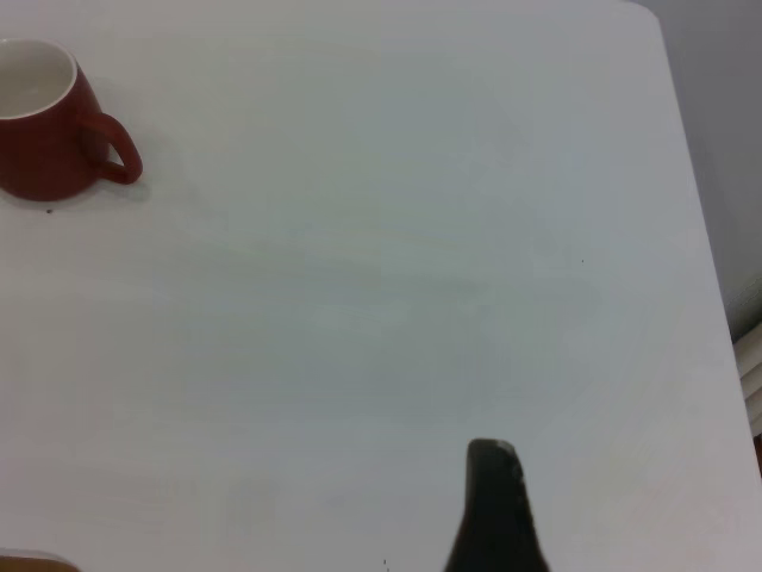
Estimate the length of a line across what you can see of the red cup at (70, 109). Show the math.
True size ≈ 10.4 cm
Edges: (70, 54), (70, 196)
Size in the image = 196 − 54 = 142 px
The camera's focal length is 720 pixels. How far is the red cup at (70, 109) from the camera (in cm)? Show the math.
Depth = focal length × true size ÷ size in the image = 720 × 10.4 ÷ 142 = 52.7 cm
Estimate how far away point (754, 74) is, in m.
0.759
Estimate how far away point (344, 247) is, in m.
0.556
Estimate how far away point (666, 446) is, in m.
0.500
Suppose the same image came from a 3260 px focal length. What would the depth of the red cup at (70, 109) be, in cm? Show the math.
Depth = focal length × true size ÷ size in the image = 3260 × 10.4 ÷ 142 = 238.8 cm
